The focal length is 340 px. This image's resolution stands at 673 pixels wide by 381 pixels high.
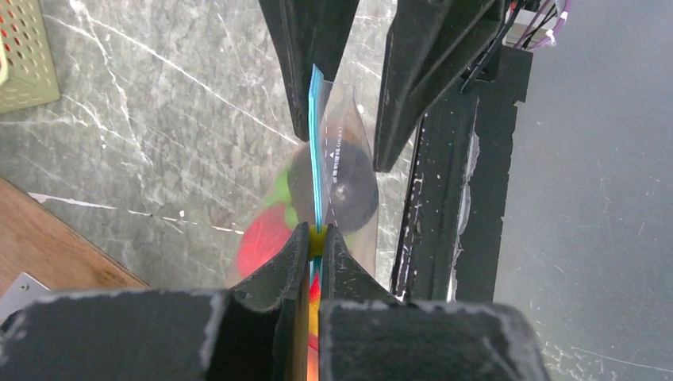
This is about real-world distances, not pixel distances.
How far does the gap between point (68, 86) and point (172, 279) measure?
26.0cm

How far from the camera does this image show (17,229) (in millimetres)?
376

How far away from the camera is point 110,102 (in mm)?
402

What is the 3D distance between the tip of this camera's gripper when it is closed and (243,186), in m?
0.275

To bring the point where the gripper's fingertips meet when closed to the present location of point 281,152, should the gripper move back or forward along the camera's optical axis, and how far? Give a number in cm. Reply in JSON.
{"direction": "forward", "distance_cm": 25.9}

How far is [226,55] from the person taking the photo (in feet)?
1.355

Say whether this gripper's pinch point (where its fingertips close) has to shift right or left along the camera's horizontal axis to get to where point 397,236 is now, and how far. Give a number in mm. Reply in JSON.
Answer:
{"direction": "right", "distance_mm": 80}

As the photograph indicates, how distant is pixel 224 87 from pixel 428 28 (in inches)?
13.93

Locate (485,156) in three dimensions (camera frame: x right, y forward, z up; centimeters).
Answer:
(18.3, 41.7, 4.4)

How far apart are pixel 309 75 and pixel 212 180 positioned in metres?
0.289

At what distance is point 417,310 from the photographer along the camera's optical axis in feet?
0.108

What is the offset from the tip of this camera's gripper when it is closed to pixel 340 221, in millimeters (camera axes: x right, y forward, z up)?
(9, 37, 2)

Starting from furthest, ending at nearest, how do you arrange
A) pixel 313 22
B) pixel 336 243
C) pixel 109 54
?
pixel 109 54, pixel 313 22, pixel 336 243

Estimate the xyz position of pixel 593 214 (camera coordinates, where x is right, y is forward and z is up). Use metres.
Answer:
(0.321, 0.422, -0.027)

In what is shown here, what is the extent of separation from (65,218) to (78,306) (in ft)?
1.503

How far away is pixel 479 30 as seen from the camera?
138mm

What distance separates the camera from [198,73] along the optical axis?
0.410m

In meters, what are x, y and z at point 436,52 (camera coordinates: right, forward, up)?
(0.037, 0.124, 0.051)

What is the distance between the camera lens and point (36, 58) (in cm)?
37.0

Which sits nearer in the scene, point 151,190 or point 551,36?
point 151,190

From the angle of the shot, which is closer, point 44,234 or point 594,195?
point 44,234

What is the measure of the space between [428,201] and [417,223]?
1.18 inches

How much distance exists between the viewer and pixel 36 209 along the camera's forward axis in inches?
14.96

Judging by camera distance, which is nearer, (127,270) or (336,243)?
(336,243)

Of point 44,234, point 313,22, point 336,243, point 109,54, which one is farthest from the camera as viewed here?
point 109,54

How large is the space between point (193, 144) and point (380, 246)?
25.3cm

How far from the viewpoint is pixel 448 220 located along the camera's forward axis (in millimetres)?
411
